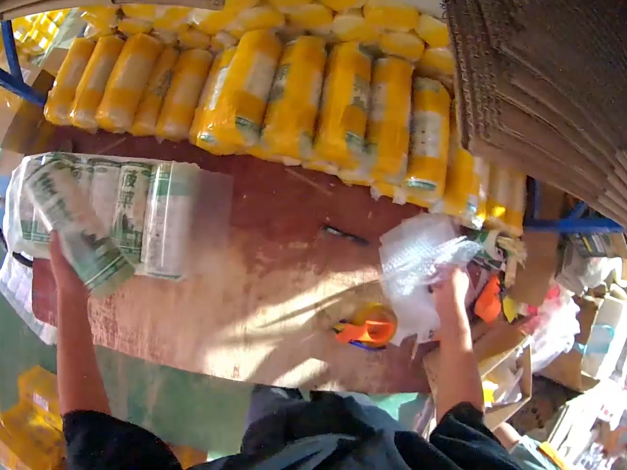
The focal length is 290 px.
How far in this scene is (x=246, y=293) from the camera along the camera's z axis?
0.724m

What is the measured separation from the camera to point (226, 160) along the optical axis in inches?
27.73

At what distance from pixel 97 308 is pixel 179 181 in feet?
1.557

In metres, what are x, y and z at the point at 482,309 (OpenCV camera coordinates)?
(0.553, 0.232, 0.813)

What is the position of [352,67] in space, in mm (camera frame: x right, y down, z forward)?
(84, -319, 496)

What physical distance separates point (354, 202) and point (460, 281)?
0.336 meters

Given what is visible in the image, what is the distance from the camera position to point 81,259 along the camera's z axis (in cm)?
34.0

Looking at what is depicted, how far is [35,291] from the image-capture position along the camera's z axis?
1.950 ft

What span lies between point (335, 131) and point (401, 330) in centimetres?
55.4

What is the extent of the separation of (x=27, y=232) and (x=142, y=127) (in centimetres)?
40.6

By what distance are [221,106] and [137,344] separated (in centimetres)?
66.1

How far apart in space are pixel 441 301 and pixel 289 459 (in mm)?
421

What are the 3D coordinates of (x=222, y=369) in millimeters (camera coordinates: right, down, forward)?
(-237, 364, 706)

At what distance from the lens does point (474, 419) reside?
33.1 cm

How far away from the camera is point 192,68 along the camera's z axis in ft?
1.954

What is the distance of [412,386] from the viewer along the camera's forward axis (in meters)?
0.819

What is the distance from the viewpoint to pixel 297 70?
0.487m

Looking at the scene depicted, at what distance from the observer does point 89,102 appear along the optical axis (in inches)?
19.03
